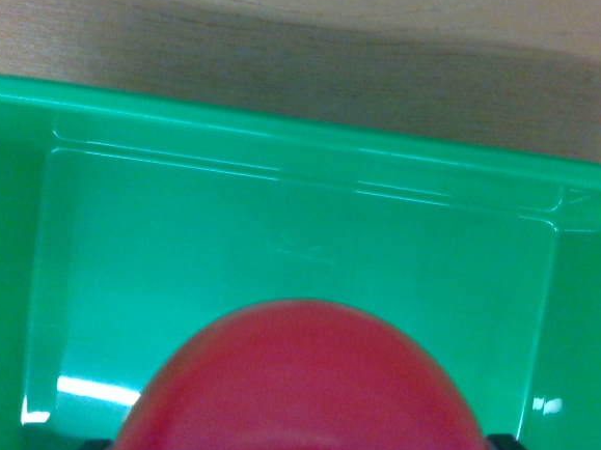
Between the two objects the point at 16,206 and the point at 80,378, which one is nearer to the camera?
the point at 16,206

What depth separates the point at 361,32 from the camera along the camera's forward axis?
1.363 feet

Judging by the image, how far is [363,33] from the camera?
416mm

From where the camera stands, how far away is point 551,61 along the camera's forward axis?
0.416 metres

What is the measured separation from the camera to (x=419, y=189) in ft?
1.370

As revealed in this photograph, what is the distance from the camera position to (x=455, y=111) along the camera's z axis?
420mm

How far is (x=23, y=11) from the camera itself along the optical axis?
41.8 cm

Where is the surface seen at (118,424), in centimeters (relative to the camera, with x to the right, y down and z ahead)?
(-12.6, 13.8, 44.2)

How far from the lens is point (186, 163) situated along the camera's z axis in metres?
0.422

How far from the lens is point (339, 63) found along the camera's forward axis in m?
0.418

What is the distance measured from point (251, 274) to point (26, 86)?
19.1 cm

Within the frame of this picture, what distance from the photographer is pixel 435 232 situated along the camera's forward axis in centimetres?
42.6

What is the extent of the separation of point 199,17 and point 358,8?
103 millimetres

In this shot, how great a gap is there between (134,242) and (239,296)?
3.12 inches

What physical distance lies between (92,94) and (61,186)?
150 millimetres

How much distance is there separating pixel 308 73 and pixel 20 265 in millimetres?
226

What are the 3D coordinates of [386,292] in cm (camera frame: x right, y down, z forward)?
(5.9, 4.6, 43.0)

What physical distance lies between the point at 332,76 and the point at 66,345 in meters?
0.256

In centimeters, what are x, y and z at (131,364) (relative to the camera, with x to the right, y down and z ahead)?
(-11.6, 9.6, 43.7)
